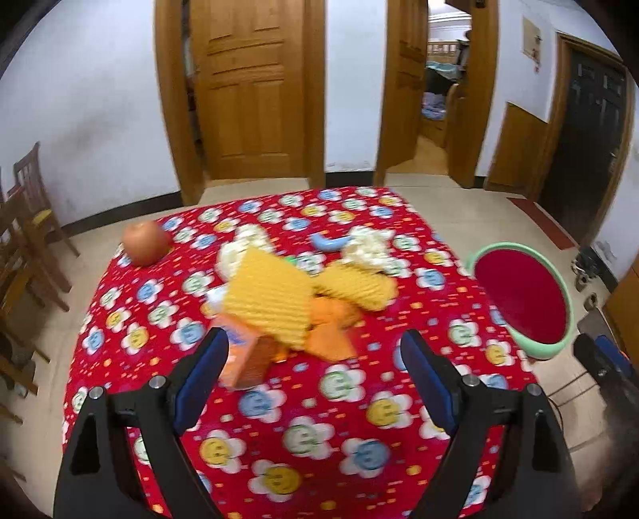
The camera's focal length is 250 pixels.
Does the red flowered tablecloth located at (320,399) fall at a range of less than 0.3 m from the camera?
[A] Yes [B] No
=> A
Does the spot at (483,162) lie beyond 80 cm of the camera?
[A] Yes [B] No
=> A
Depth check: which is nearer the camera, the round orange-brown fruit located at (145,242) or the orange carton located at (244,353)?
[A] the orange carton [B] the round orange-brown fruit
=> A
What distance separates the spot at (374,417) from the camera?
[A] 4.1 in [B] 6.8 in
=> B
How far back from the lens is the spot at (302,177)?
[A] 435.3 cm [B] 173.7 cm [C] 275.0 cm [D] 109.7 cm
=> B
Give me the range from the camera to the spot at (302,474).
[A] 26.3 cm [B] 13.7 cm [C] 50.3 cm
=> B
